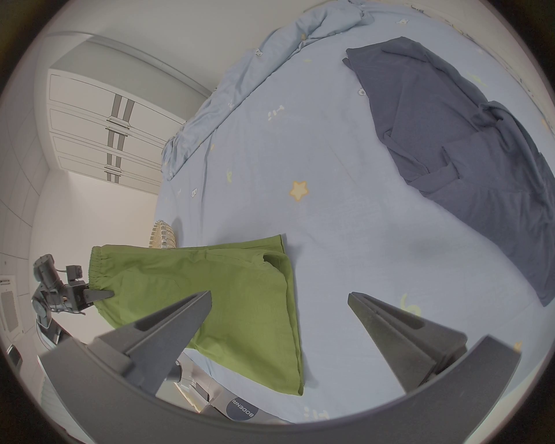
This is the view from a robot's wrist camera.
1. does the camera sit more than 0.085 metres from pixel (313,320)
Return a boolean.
true
